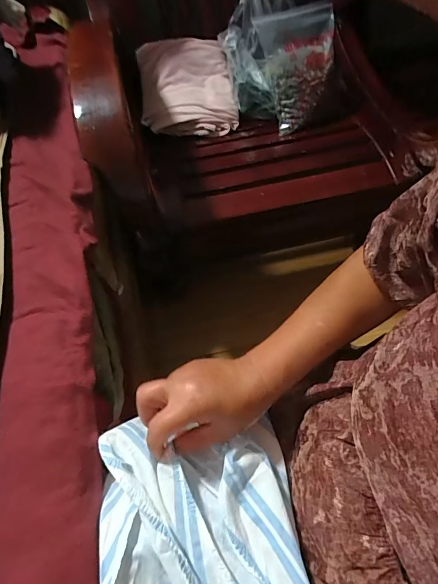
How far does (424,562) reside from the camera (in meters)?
0.204

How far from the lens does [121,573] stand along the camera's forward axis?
0.296 meters

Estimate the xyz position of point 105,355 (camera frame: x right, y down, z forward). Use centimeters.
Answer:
(-15.4, 8.7, 49.2)

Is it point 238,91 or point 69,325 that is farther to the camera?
point 238,91

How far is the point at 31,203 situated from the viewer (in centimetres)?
52.3

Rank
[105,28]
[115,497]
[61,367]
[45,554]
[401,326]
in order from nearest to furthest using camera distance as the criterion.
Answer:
[401,326] → [45,554] → [115,497] → [61,367] → [105,28]

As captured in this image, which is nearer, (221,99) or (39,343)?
(39,343)

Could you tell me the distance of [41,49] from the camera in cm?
75.3

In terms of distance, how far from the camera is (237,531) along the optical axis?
12.76 inches

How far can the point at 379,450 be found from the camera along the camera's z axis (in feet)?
0.753

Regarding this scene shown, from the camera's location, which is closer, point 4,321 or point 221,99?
point 4,321

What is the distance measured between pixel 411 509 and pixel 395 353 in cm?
9.1

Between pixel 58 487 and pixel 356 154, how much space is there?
2.438ft

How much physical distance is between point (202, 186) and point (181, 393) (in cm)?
45.4

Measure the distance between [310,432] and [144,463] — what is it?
0.167 m

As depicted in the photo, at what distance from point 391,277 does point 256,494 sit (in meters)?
0.250

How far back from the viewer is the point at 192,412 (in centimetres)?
33.3

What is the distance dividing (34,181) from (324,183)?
19.57 inches

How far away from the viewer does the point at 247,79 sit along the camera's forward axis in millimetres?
796

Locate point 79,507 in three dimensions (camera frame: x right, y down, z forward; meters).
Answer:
(-0.131, 0.203, 0.341)

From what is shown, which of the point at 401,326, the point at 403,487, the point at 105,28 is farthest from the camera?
the point at 105,28

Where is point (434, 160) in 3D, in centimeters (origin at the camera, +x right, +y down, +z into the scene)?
(42.0, -25.6, 70.2)

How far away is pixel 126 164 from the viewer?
1.632ft
